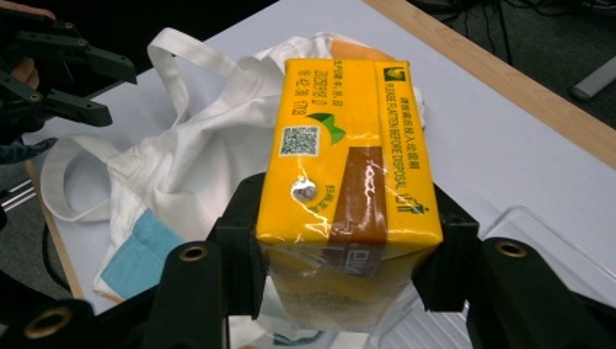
### Which is at less depth: the surface at (x=358, y=221) or the surface at (x=536, y=85)?
the surface at (x=358, y=221)

### the depth at the surface at (x=330, y=111)?
3.2 inches

### How far is the carton at pixel (x=349, y=191) located from the surface at (x=330, y=111)?
0.9 inches

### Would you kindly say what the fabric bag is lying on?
The fabric bag is lying on a table.

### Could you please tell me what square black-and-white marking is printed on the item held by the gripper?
A QR code

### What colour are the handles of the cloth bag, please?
The handles of the cloth bag are white.

### So how far away from us is the carton at pixel (x=349, y=191) in this picture?
2.7 inches

